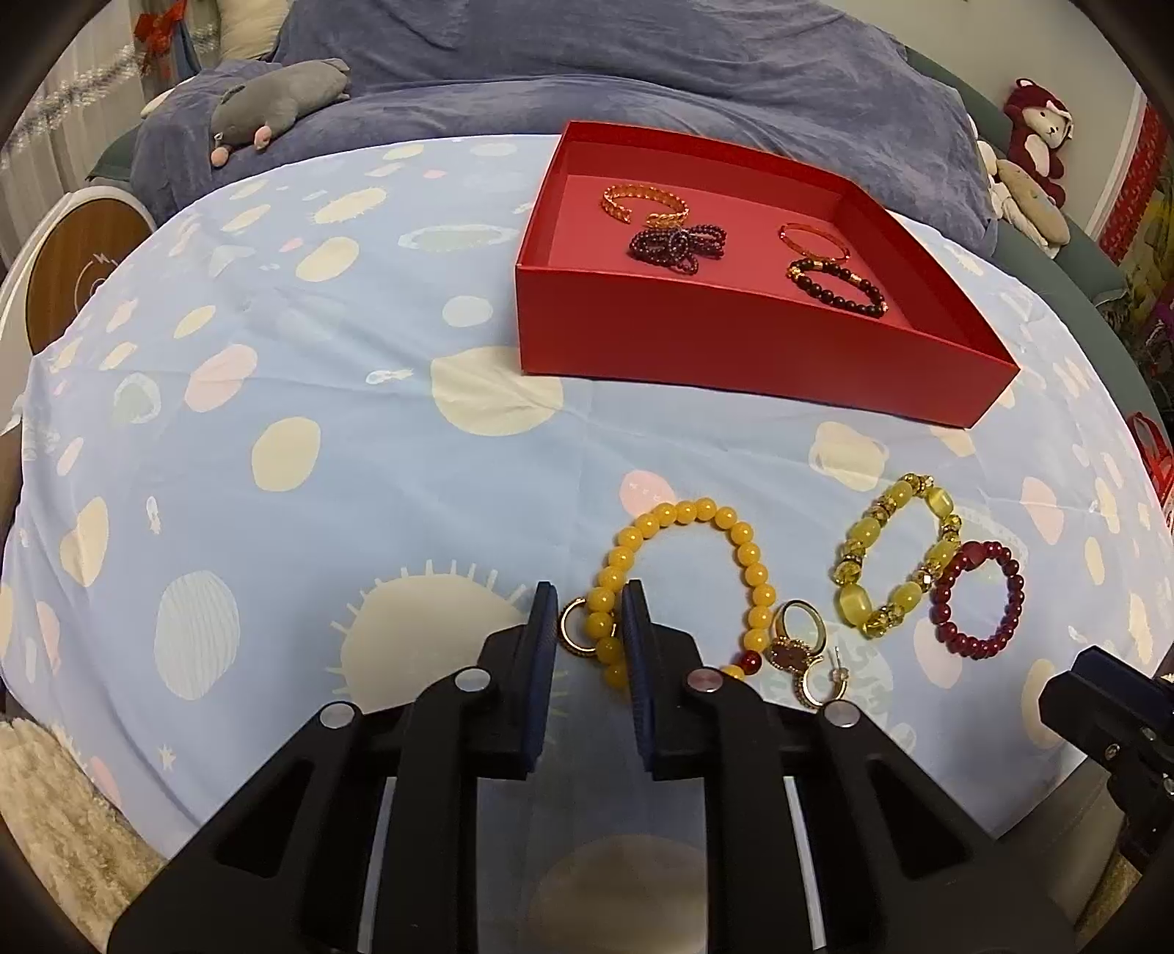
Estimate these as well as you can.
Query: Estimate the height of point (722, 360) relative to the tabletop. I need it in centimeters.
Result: 2
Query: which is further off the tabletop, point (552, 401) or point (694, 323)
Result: point (694, 323)
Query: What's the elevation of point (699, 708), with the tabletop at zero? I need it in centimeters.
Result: 5
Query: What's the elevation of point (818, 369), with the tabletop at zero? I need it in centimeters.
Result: 2
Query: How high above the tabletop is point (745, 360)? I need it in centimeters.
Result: 2
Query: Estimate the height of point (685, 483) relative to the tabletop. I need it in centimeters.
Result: 0
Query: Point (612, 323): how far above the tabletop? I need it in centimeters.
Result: 3
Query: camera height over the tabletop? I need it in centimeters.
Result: 13
